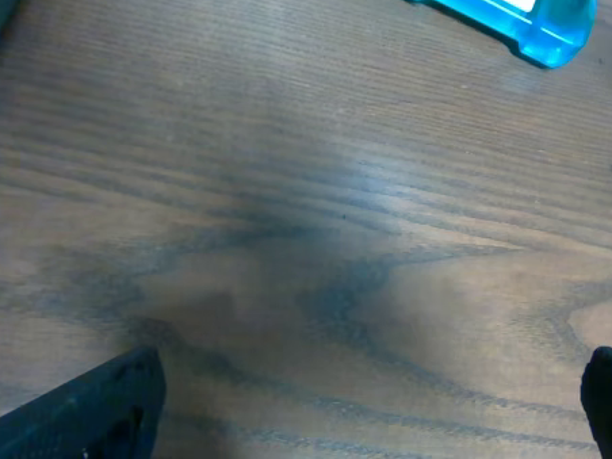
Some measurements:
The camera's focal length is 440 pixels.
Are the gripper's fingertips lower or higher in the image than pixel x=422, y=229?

Lower.

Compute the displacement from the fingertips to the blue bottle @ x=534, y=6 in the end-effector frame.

Right 94 millimeters, up 70 millimeters, forward 207 millimeters.

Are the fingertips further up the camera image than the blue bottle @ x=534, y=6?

No.

